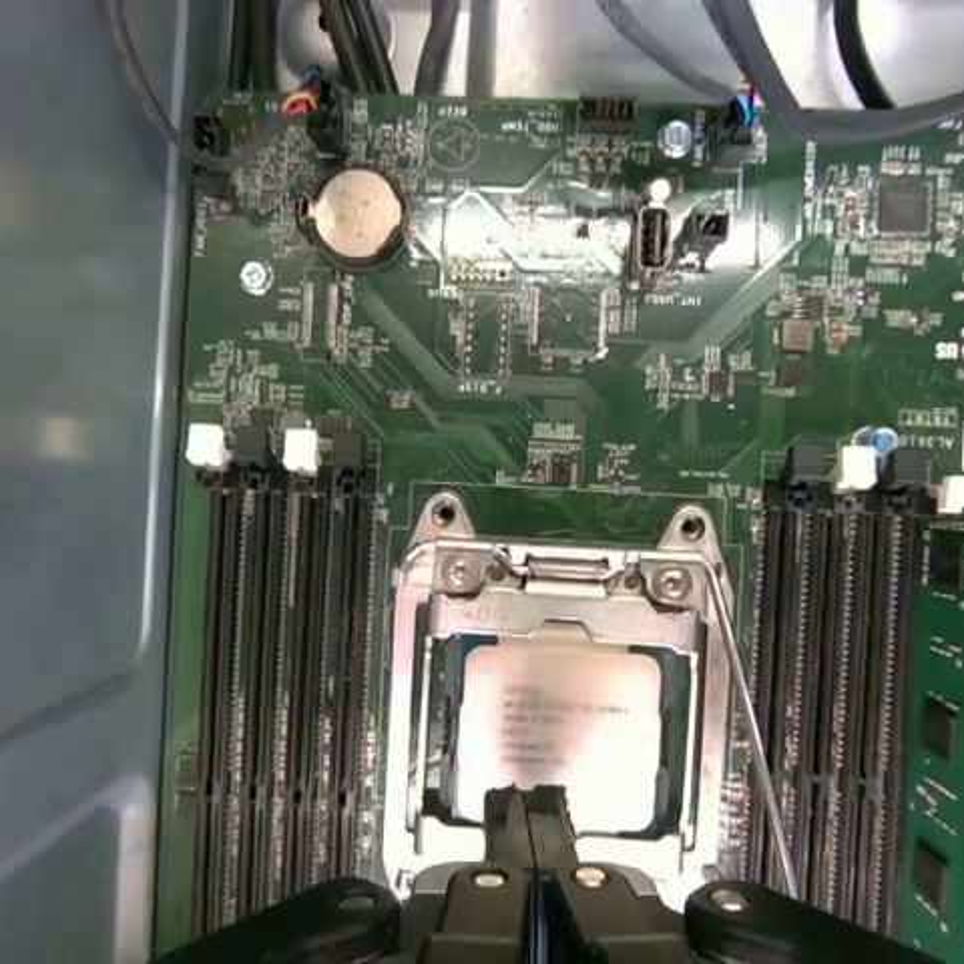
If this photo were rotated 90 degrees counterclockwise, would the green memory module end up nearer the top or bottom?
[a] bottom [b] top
[b]
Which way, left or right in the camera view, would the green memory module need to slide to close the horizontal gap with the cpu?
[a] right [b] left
[b]
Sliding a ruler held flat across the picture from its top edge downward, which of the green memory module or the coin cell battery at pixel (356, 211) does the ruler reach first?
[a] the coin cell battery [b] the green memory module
[a]
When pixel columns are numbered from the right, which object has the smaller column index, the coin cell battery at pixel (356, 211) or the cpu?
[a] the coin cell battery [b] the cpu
[b]
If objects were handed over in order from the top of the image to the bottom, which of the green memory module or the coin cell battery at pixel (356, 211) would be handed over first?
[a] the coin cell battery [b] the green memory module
[a]
